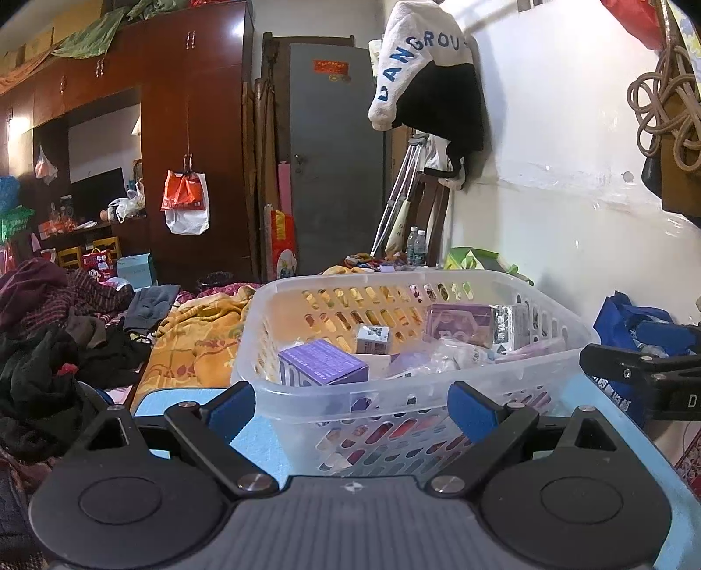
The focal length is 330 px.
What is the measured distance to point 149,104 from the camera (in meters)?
1.653

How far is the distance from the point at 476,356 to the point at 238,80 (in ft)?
7.779

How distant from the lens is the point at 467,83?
3.383 ft

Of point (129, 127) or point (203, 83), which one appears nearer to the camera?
point (203, 83)

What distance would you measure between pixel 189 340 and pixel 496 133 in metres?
1.339

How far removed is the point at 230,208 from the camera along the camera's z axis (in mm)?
2129

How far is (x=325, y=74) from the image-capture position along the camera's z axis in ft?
6.843

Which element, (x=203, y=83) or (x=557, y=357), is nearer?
(x=557, y=357)

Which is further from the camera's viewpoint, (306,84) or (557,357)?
(306,84)

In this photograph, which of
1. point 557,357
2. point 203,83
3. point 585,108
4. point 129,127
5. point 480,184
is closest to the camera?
point 557,357

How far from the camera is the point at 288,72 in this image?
2070 millimetres

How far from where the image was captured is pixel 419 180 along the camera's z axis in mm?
1679

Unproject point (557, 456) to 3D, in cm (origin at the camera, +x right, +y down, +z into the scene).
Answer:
(5.0, 3.5, 6.3)

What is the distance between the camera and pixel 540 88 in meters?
0.739

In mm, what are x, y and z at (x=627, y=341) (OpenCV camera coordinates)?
(576, 62, 499)

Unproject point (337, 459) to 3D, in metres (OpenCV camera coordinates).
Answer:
(-0.010, 0.106, 0.220)

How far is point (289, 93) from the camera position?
2131mm

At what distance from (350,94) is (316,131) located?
1.390ft

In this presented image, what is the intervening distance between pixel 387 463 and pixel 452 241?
4.843 ft

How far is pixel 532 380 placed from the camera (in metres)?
0.200

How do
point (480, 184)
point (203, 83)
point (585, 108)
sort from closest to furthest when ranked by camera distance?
point (585, 108) < point (480, 184) < point (203, 83)

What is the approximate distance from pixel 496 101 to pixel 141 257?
2.379 m

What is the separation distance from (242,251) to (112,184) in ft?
4.435
